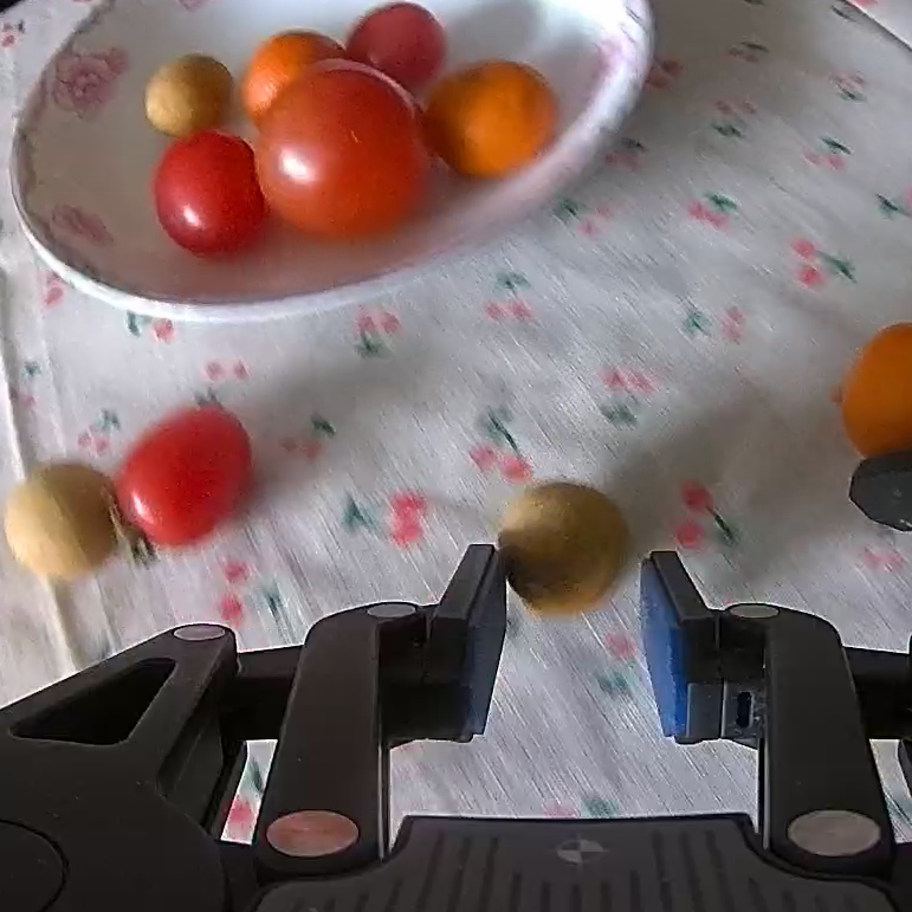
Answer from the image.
Which way should I push the big tomato near (343, 150) to get it farther from the brown longan: left or right, from the camera's view?
=> Right.
Sliding the red tomato near (183, 474) straight sideways out of the frame, which way is the longer trip, right or left?
=> Right.
After a pan to centre the red tomato near (183, 474) that goes twice as far as needed, on which side of centre does the red tomato near (183, 474) end up, right or left?
=> Right.
Shove the big tomato near (343, 150) away from the brown longan: does it go left or right in this picture?
=> Right.
